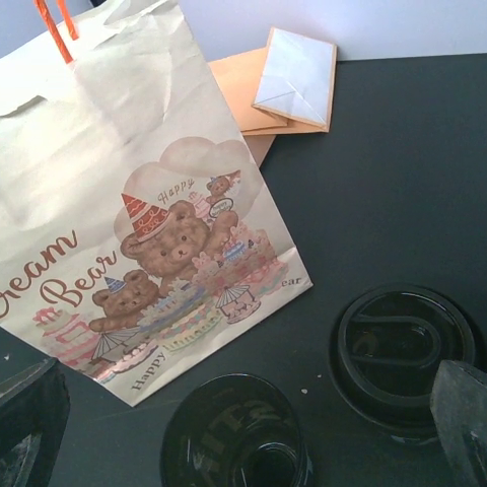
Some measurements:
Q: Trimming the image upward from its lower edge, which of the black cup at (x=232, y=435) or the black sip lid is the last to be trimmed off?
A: The black sip lid.
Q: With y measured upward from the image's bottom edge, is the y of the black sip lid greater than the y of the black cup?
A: Yes.
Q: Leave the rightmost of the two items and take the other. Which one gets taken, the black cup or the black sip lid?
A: The black cup.
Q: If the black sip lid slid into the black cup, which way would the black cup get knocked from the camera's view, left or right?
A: Left.
